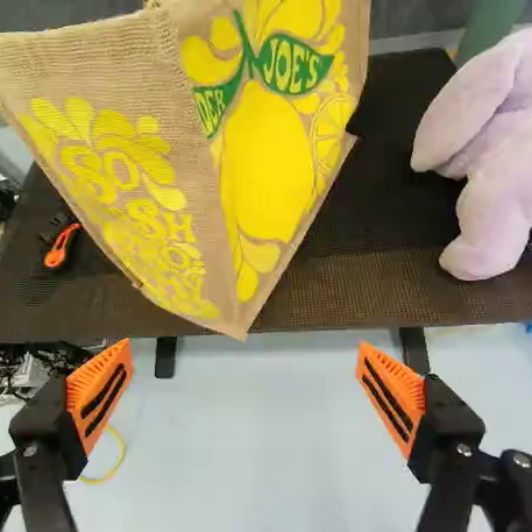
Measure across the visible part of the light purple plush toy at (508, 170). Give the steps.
Actual size ≈ 26.7 cm
Edge pixels: (508, 36), (508, 269)
Size in the image = 269 - 36 = 233 px
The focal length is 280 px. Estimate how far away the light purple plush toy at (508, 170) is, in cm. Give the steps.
Depth = focal length * actual size / size in the image = 280 * 26.7 / 233 = 32.1 cm
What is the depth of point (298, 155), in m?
0.385
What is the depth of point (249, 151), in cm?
33.5
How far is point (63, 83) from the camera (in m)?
0.183
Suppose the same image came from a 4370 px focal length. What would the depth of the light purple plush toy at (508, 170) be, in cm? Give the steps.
Depth = focal length * actual size / size in the image = 4370 * 26.7 / 233 = 500.8 cm
